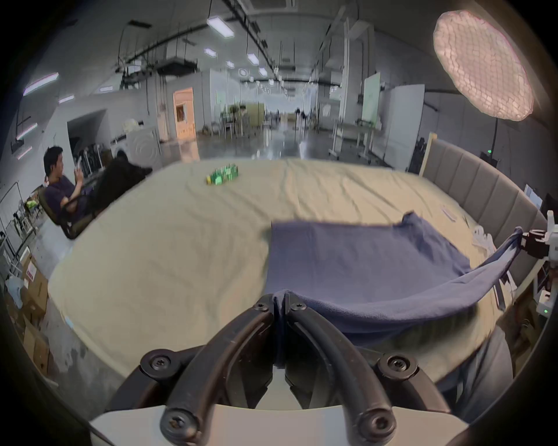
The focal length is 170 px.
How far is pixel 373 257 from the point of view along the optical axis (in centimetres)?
35.8

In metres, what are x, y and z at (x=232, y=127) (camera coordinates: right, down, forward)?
(-1.606, -3.342, 4.990)

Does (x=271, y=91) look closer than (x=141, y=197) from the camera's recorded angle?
No

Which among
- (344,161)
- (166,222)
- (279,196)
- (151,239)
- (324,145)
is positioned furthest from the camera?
(324,145)

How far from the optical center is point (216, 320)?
0.236 m

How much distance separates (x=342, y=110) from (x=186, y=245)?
249.56 inches

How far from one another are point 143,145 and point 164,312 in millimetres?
2532

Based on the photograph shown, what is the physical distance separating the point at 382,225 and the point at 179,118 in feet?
25.852

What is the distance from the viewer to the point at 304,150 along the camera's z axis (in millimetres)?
3393

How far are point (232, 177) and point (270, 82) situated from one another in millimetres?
6950

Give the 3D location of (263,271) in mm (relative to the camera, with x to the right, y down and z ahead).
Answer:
(-32, 96, 325)

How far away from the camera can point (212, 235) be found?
0.407 metres

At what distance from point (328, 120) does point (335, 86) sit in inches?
62.36

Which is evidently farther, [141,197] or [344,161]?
[344,161]

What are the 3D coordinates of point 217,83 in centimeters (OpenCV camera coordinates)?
(-244.3, -560.3, 472.0)

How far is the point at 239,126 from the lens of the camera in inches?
193.01

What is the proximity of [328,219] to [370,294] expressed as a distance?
255mm

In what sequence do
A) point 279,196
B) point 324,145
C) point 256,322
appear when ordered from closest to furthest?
1. point 256,322
2. point 279,196
3. point 324,145

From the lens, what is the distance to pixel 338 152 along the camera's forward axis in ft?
11.156

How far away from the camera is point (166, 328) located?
0.675 ft

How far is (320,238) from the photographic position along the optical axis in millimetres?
409

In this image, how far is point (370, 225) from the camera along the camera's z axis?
1.505ft
